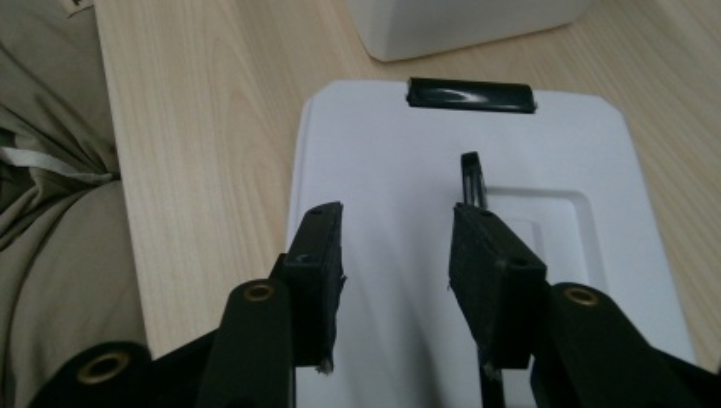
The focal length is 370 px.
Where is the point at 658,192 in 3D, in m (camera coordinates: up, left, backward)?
(0.006, -0.178, -0.218)

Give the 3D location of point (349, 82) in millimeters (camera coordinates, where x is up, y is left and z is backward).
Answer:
(64, 6, -194)

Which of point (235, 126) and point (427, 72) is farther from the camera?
point (427, 72)

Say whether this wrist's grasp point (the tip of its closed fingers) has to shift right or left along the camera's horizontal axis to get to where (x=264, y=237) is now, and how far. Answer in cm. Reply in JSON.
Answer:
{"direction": "left", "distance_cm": 5.8}

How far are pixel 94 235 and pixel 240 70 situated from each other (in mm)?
173

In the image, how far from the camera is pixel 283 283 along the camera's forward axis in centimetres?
7.2

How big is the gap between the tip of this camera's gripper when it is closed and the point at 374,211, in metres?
0.06

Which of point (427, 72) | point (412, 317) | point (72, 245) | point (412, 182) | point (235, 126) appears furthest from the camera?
point (72, 245)

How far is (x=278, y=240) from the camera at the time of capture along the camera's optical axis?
0.19m

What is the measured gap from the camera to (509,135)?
0.19 m

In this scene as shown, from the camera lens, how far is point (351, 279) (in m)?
0.16

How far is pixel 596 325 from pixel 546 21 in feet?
0.80

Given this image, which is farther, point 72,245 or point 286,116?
point 72,245

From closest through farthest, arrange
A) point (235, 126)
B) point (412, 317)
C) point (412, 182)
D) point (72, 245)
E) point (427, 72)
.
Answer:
point (412, 317) → point (412, 182) → point (235, 126) → point (427, 72) → point (72, 245)

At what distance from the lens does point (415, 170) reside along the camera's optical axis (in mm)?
178

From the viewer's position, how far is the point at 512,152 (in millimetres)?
185

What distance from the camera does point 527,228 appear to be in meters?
0.18

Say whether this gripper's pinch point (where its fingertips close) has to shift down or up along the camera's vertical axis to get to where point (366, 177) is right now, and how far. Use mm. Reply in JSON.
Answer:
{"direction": "up", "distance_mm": 19}

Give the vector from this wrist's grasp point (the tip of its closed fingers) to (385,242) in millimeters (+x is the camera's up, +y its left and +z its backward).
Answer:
(-11, -2, -54)

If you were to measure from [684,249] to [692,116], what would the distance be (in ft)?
0.32

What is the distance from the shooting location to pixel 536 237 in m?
0.18

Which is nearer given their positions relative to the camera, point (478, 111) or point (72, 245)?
point (478, 111)

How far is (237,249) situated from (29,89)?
0.882 feet

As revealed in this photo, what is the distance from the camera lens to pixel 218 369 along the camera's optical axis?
5.2 centimetres

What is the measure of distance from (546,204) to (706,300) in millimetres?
108

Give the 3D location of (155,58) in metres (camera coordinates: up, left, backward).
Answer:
(0.090, 0.126, -0.226)

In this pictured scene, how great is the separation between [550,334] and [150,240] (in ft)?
0.61
